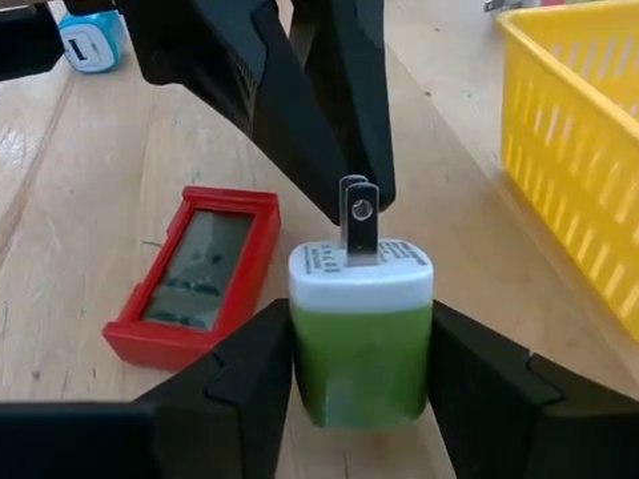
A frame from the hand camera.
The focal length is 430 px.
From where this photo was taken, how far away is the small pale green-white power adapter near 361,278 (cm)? 8.2cm
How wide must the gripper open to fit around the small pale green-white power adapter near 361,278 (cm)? 2.8cm
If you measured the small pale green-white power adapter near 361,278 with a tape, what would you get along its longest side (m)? 0.052m
